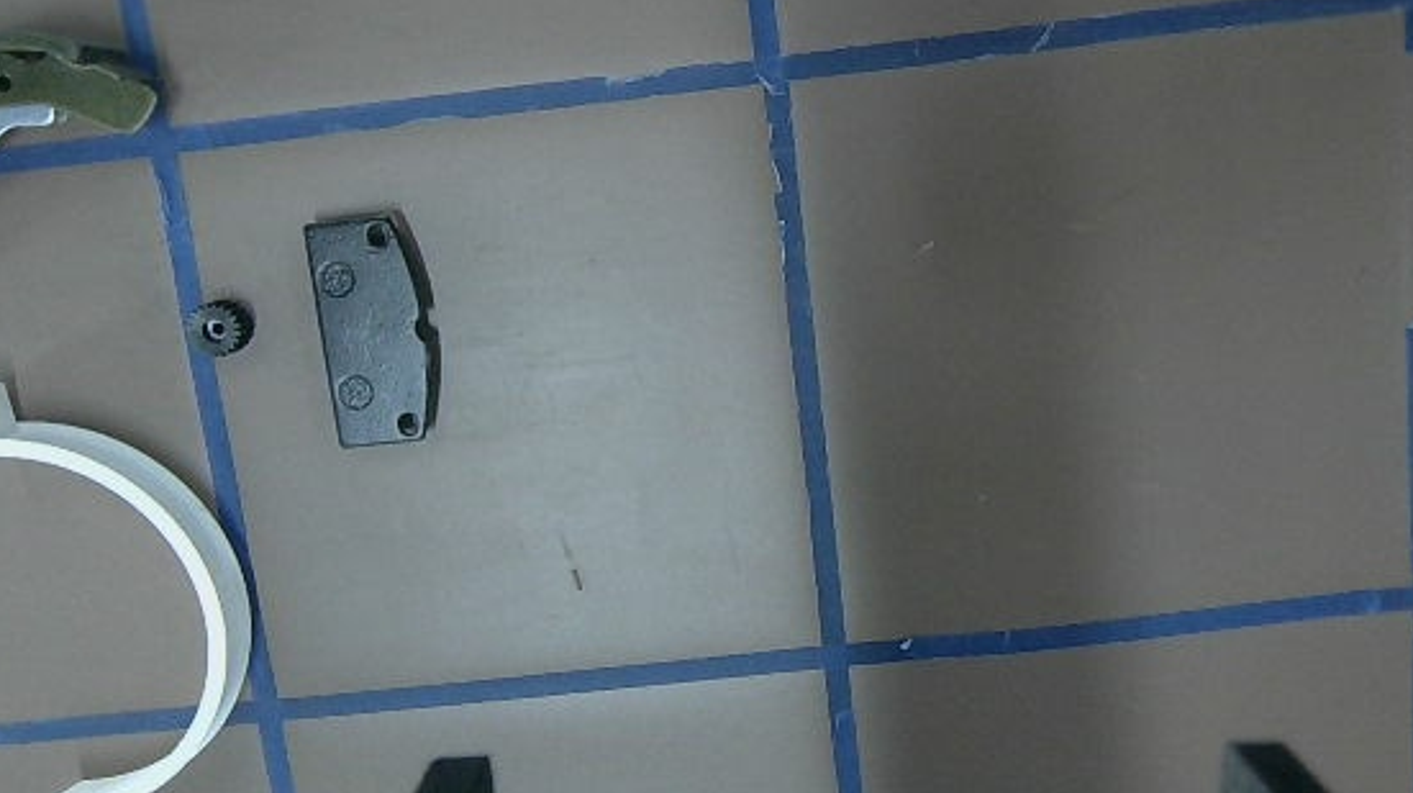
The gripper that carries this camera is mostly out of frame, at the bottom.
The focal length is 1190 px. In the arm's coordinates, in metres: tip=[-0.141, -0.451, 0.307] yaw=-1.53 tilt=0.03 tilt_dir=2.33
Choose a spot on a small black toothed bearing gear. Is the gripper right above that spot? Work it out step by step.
Small black toothed bearing gear: pixel (221, 324)
Going straight down, the gripper lands at: (807, 389)
Error right in the picture ≈ -0.229 m
Error up in the picture ≈ 0.032 m
Picture right, in the arm's axes = (cos(yaw), sin(yaw)) = (cos(-1.53), sin(-1.53)) = (0.041, -0.999)
Picture up, in the arm's axes = (-sin(yaw), cos(yaw)) = (0.999, 0.041)
Move = error right * picture right + error up * picture up = -0.229 * (0.041, -0.999) + 0.032 * (0.999, 0.041) = (0.023, 0.230) m
Target = tip + move = (-0.141, -0.451) + (0.023, 0.230) = (-0.118, -0.221) m
Length of the move = sqrt(0.023^2 + 0.230^2) = 0.231 m
Lined up (within 0.02 m)? 0.231 >= 0.02, so no
